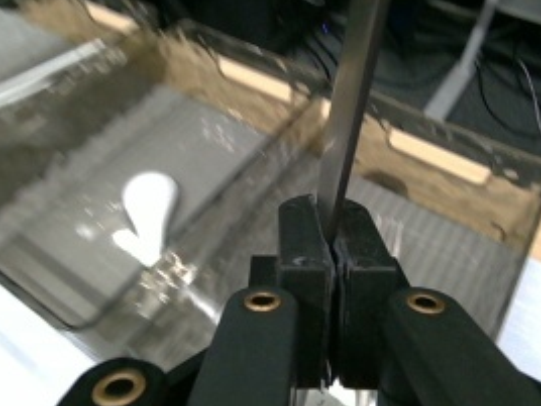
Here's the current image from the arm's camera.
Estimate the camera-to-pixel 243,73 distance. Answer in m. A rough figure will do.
0.41 metres
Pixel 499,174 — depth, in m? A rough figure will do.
0.32 metres
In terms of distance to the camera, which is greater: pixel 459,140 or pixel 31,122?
pixel 31,122
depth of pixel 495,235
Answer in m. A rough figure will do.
0.34 metres
